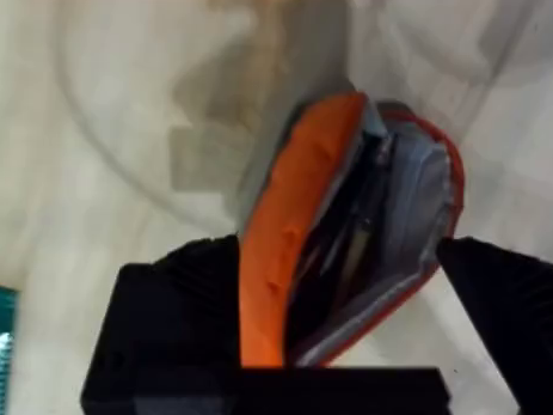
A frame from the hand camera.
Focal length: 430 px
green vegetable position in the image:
not in this picture
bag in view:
yes
